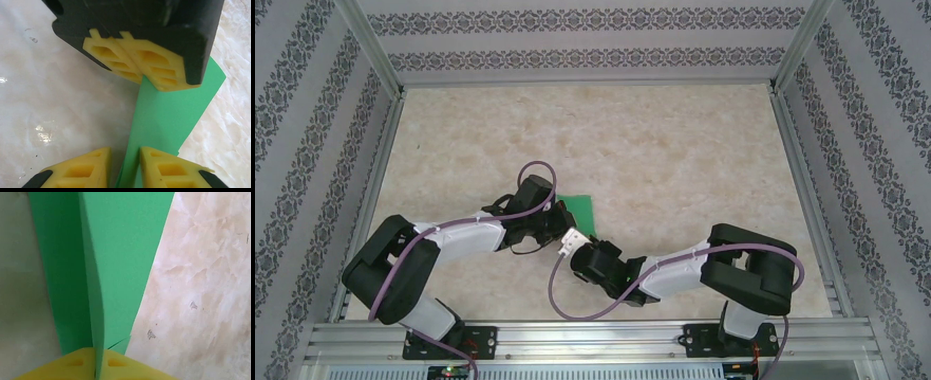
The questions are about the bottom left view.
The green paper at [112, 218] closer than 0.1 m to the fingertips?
yes
